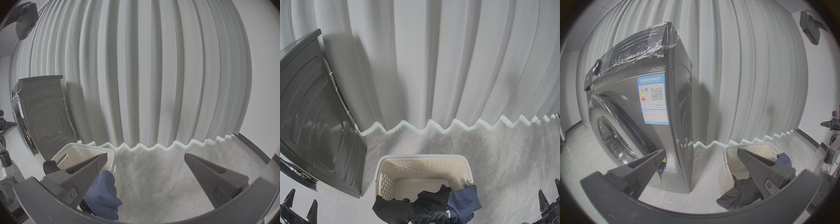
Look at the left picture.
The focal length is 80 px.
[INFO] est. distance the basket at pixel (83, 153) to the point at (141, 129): 558mm
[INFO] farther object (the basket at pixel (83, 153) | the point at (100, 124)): the point at (100, 124)
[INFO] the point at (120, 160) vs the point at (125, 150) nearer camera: the point at (120, 160)
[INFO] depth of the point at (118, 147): 912mm
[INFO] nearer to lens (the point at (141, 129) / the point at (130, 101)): the point at (130, 101)
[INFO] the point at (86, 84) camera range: 675mm
